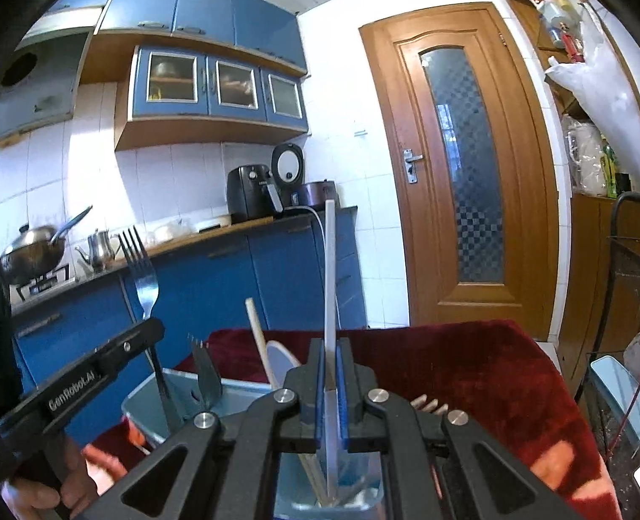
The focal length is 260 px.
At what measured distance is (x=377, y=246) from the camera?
1467 millimetres

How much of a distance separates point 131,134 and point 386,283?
1542 mm

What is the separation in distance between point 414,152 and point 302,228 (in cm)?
68.9

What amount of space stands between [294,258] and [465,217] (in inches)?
33.58

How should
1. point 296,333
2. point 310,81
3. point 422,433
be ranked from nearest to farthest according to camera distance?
point 422,433 < point 296,333 < point 310,81

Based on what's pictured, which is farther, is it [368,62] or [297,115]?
[297,115]

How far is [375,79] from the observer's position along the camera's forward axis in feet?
3.80

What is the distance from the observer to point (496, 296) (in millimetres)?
1105

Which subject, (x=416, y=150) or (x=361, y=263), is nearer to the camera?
(x=416, y=150)

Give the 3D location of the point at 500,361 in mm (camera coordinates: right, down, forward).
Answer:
(224, 123, 247)

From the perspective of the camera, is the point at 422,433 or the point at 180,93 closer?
the point at 422,433

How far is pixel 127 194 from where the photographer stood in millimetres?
919

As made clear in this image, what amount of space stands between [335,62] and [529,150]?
120.8 cm

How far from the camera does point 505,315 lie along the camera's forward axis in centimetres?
108.9

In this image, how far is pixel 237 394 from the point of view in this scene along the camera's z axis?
15.6 centimetres

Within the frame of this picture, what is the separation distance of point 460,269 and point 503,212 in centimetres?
38.1

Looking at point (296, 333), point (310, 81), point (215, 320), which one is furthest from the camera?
point (310, 81)

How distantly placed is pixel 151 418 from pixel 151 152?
1.28m

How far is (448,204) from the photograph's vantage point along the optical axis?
45.53 inches

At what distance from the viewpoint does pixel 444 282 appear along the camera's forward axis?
4.131 feet

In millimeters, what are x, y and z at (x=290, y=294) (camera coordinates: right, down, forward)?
(-122, 144, 1070)

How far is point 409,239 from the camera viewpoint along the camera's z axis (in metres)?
1.32

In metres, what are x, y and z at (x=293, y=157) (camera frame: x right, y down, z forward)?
(-0.165, -0.630, 1.493)
